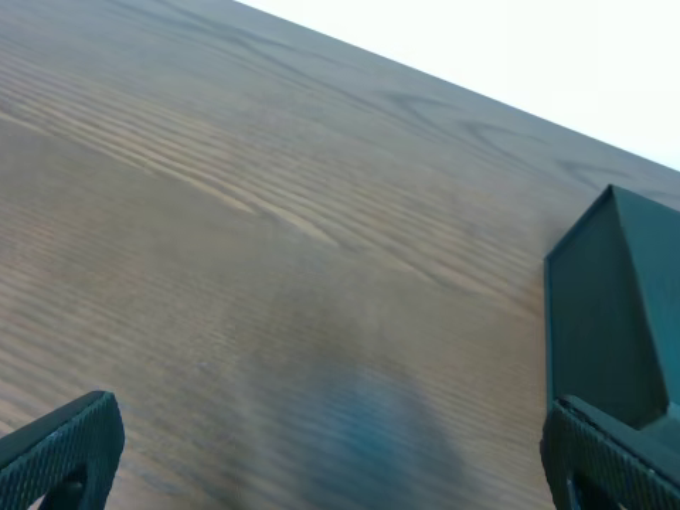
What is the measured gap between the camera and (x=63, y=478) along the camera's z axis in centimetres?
7.6

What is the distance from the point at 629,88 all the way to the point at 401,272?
1.444ft

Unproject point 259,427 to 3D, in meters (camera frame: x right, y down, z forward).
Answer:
(-0.040, 0.085, 0.225)

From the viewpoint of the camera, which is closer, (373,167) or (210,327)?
(210,327)

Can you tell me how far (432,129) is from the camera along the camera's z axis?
1.568 ft

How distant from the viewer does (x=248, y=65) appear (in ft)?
1.517

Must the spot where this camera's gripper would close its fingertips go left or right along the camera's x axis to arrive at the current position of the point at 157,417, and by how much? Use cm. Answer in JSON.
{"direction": "left", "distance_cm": 8.3}

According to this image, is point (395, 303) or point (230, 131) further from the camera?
point (230, 131)

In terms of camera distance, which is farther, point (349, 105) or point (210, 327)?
point (349, 105)

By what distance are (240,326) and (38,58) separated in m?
0.304

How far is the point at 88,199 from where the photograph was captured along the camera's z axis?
0.289 meters

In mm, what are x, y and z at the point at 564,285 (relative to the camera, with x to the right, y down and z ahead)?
(161, 22, 332)

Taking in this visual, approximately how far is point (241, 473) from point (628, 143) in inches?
24.26

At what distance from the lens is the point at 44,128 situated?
12.67 inches

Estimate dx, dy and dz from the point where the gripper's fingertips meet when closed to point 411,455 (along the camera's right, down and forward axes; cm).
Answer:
(4.0, 6.9, 14.2)

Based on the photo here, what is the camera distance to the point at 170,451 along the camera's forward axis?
0.206 metres

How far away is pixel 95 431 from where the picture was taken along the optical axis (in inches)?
3.36

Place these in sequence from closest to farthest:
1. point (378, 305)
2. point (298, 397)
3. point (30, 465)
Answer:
point (30, 465)
point (298, 397)
point (378, 305)

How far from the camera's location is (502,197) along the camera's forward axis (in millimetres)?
427

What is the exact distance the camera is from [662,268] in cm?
26.0

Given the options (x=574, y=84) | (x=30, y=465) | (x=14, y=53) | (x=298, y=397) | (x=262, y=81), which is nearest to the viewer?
(x=30, y=465)

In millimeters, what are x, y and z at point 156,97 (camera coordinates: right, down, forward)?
(-155, -133, 383)

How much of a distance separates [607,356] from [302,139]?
279 mm

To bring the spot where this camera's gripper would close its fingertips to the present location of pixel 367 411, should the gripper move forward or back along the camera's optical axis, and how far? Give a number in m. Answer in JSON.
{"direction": "forward", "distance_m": 0.151}

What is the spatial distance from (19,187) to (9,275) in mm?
71

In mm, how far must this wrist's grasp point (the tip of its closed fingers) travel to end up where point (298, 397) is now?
152

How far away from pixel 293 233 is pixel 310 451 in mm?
149
